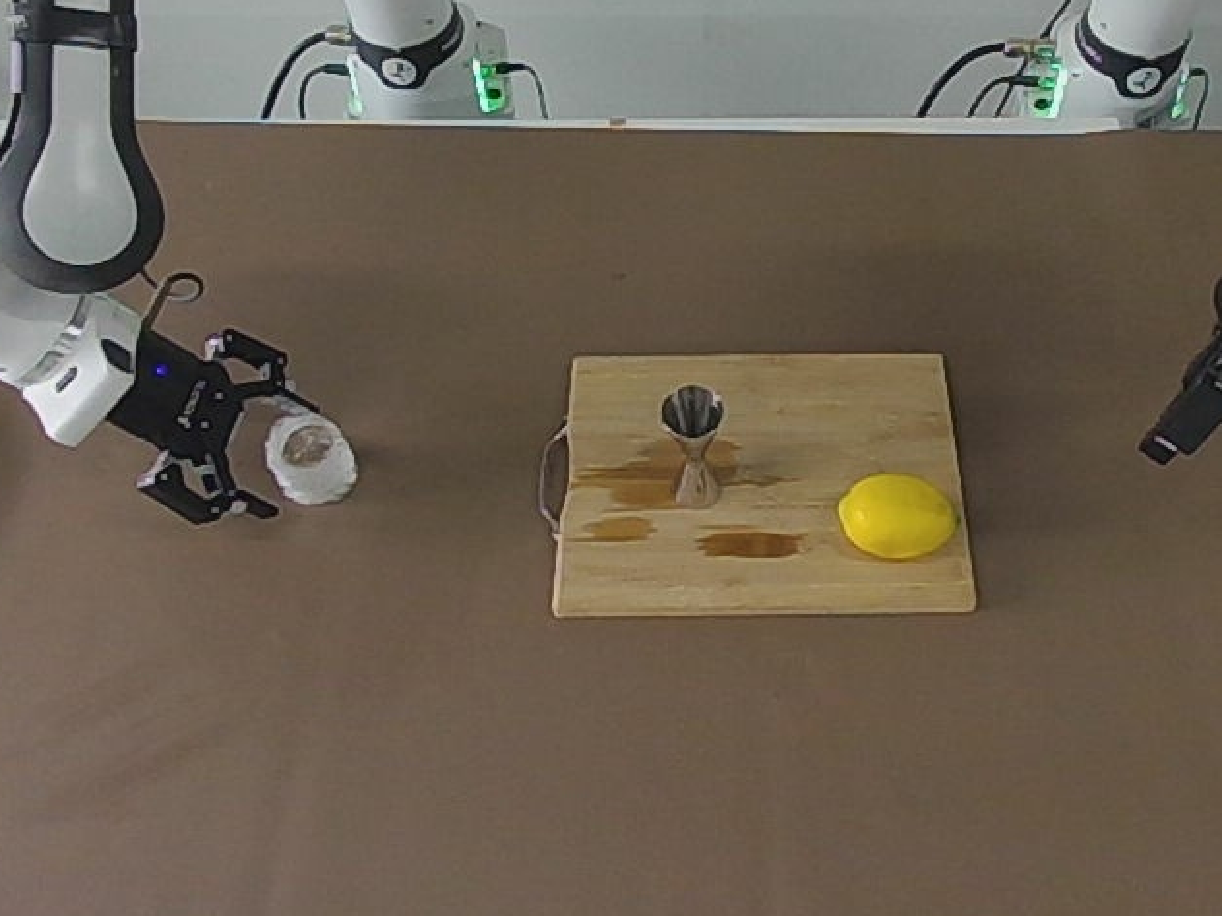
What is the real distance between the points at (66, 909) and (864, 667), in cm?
57.5
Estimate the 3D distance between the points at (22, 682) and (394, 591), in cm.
27.5
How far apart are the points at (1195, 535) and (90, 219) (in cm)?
84.2
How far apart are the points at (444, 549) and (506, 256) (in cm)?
31.0
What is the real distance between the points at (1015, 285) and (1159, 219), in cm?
16.9
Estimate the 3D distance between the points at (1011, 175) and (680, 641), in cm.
59.8
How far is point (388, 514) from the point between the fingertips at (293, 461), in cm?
9.2
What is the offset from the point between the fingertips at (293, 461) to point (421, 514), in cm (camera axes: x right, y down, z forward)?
10.8, 4.3, -0.7
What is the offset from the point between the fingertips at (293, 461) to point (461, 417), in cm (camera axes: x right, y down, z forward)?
12.8, -3.4, 5.1
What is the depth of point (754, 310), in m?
1.107
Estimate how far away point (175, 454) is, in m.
0.903
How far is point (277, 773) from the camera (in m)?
0.857
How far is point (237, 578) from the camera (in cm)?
94.3
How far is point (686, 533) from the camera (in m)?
0.951
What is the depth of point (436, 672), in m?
0.901
